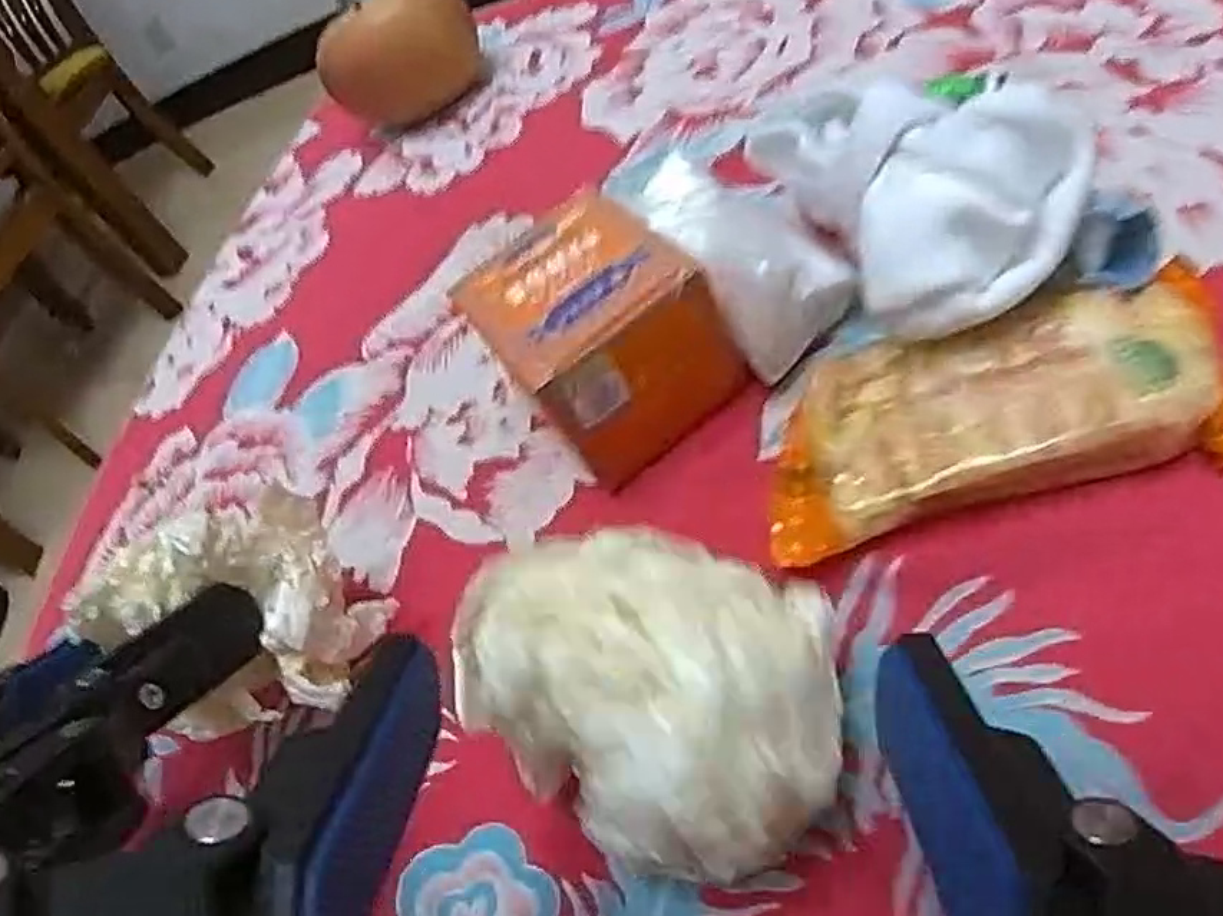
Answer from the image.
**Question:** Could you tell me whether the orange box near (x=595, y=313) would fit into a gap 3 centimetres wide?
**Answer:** No.

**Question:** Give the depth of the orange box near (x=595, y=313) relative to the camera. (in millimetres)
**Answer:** 181

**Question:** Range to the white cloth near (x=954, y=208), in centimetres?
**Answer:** 15.9

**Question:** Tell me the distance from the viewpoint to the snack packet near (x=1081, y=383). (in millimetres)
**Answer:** 157

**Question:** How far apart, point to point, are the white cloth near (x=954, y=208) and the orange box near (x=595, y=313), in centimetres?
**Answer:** 7.6

